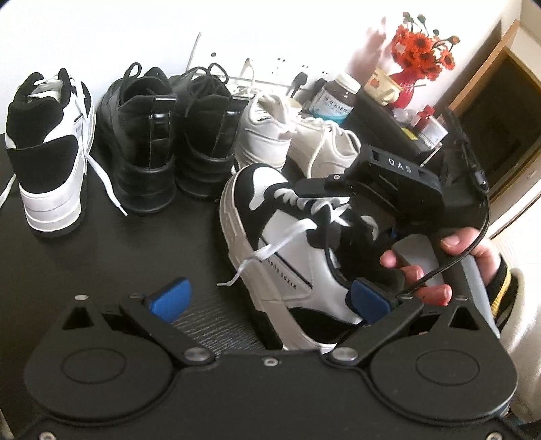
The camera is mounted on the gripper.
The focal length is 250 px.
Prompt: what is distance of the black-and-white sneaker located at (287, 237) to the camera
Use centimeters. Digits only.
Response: 21.6

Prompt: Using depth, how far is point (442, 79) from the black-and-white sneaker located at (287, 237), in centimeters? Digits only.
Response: 150.6

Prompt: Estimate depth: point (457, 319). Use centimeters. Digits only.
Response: 7.1

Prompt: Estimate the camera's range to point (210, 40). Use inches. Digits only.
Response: 15.1

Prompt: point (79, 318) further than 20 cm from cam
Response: no

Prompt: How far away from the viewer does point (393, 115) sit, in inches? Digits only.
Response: 24.5

